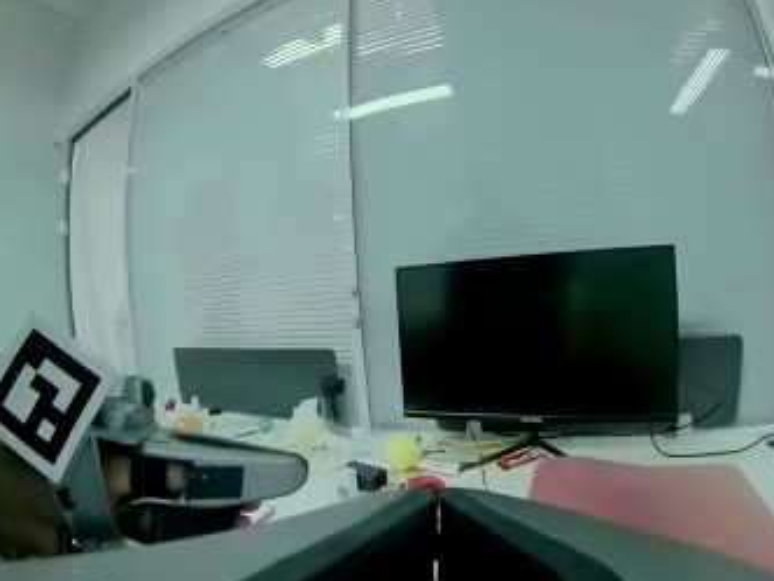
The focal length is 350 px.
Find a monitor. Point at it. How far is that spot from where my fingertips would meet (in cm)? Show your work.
Where the fingertips would meet: pixel (412, 487), depth ≈ 10.7 cm
Monitor: pixel (539, 332), depth ≈ 72.7 cm
Forward = object depth - fingertip depth = 72.7 - 10.7 = 62.0 cm
Right of the fingertips ≈ 22.9 cm
Down from the fingertips ≈ -3.0 cm
Distance = sqrt(forward^2 + right^2 + down^2) = sqrt(62.0^2 + 22.9^2 + (-3.0)^2) = 66.2 cm
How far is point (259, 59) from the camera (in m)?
1.052
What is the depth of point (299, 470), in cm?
20.1
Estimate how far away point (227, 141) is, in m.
1.122
